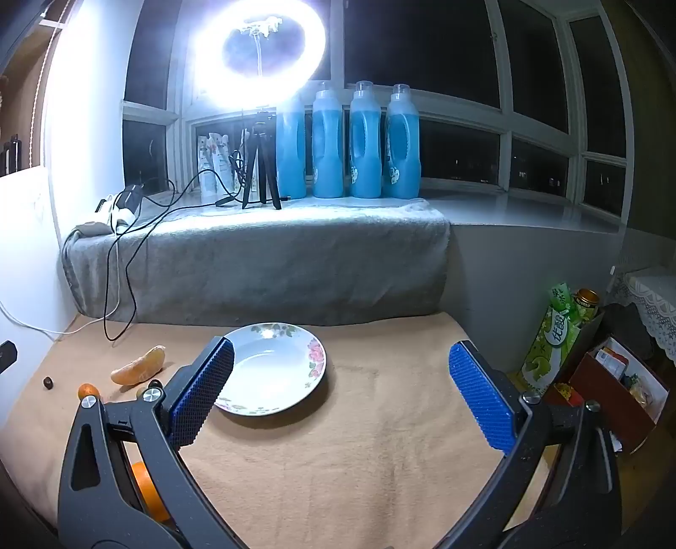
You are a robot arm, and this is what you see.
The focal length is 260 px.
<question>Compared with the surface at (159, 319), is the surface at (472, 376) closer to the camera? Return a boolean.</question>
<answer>true</answer>
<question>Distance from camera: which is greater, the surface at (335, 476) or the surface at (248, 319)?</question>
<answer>the surface at (248, 319)</answer>
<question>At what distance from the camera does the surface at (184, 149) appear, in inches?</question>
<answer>approximately 36.4 in</answer>
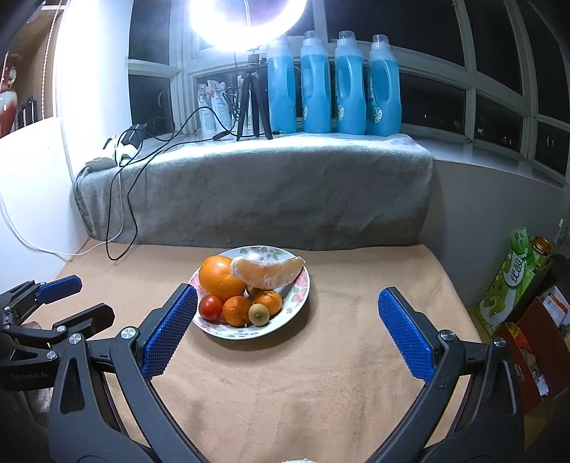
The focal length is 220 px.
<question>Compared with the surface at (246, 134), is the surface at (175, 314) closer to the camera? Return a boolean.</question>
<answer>true</answer>
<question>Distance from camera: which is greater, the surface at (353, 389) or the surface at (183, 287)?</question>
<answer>the surface at (353, 389)</answer>
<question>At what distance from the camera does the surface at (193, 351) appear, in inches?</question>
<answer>approximately 8.8 in</answer>
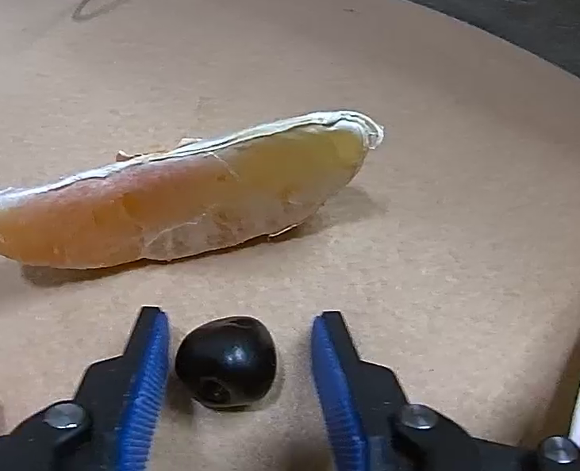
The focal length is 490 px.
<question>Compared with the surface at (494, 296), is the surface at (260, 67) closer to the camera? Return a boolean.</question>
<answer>false</answer>
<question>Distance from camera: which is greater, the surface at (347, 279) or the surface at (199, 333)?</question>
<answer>the surface at (347, 279)</answer>
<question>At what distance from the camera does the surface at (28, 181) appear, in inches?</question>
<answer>approximately 6.1 in</answer>
